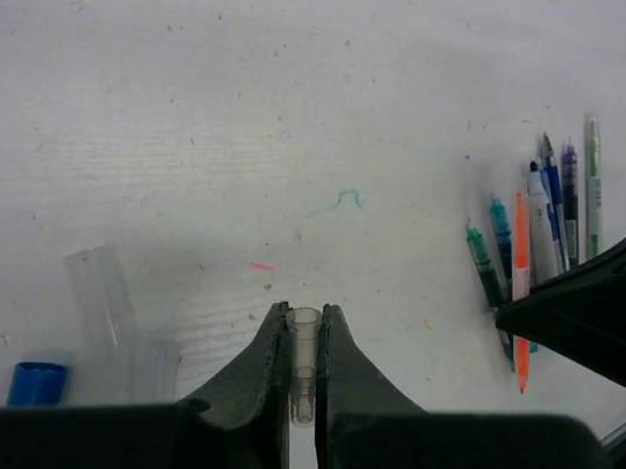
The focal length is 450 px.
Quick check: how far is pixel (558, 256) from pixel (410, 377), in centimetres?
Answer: 15.5
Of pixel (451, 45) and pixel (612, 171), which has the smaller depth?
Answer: pixel (451, 45)
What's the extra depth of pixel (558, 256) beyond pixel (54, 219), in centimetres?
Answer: 15.1
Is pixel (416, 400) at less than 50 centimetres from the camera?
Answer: Yes
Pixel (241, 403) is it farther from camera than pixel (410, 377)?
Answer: No
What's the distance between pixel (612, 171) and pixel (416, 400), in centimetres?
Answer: 28.5
